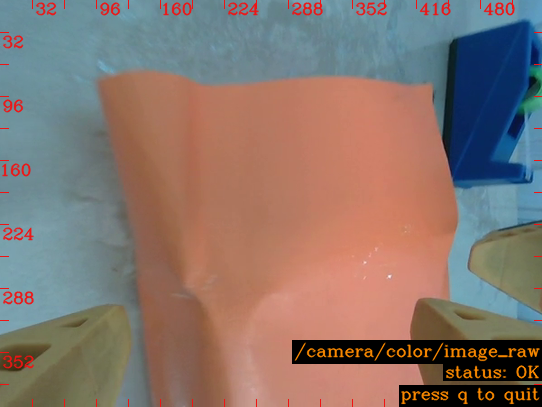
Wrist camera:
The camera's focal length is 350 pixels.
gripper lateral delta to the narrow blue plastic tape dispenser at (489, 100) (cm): 21 right
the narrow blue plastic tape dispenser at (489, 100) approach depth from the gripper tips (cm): 26
